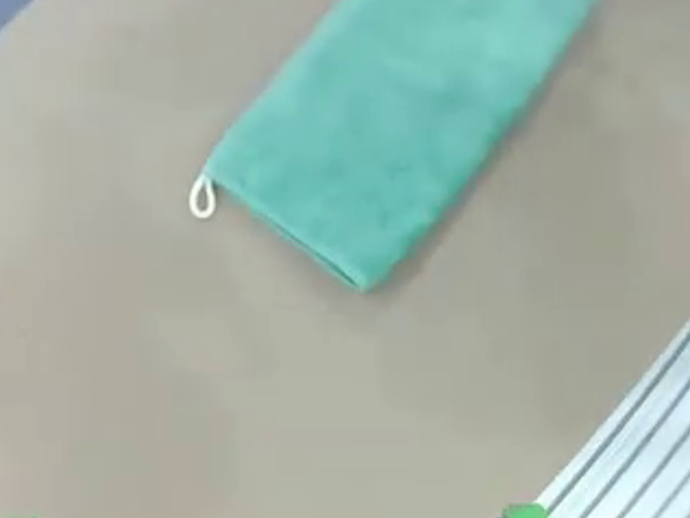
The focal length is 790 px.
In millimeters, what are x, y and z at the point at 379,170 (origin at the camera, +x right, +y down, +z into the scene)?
(28, -70, 621)

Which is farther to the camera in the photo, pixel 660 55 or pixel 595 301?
pixel 660 55

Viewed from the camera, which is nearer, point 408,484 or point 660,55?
point 408,484

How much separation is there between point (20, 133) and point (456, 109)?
363 mm

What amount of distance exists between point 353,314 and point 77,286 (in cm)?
21.9

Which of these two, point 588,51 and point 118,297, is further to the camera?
point 588,51

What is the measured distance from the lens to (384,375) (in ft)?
1.939

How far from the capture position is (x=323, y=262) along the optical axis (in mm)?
608

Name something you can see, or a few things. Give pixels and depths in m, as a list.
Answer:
- towel (408,83): 0.636 m

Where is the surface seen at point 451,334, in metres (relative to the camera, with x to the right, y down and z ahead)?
(0.082, 0.056, 0.598)

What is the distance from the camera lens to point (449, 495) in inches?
22.59

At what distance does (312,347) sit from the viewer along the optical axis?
0.594m

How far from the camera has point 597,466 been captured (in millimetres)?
714

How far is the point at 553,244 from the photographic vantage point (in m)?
0.613

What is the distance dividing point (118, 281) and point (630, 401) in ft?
1.597

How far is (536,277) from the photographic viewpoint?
60.8 cm

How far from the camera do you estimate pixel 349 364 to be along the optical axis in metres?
0.592

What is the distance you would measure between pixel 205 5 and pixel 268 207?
0.628ft
